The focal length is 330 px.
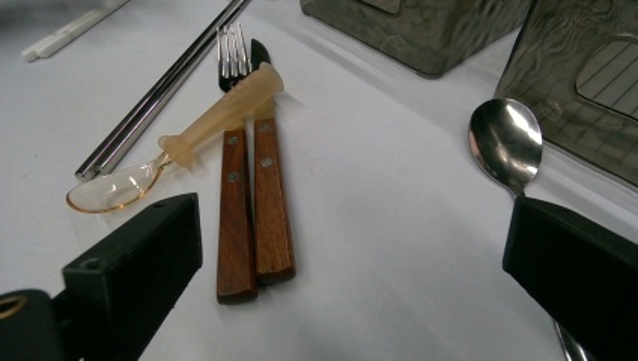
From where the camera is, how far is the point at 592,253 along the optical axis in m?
0.07

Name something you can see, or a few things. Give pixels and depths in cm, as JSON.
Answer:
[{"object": "metal spoon", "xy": [503, 139], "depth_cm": 16.6}, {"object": "amber plastic spoon", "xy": [218, 113], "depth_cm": 18.7}]

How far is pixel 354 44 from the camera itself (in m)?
0.25

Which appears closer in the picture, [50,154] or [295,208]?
[295,208]

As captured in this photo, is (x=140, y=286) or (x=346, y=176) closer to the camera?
(x=140, y=286)

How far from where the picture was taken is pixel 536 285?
82mm

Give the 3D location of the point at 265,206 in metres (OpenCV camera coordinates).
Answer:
(-0.024, 0.012, 0.151)

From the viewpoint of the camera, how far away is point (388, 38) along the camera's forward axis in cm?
22.6

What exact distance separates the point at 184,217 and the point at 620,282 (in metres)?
0.09

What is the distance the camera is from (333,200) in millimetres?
163

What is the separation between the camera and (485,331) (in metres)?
0.12

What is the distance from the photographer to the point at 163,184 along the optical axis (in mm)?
176

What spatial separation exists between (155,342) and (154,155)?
10.6 cm

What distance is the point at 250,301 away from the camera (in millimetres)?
134

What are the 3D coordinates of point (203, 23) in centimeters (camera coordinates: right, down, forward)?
(-10.2, -14.0, 28.9)

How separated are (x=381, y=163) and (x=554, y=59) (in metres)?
0.10

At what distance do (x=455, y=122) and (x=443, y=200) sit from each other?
0.06 m
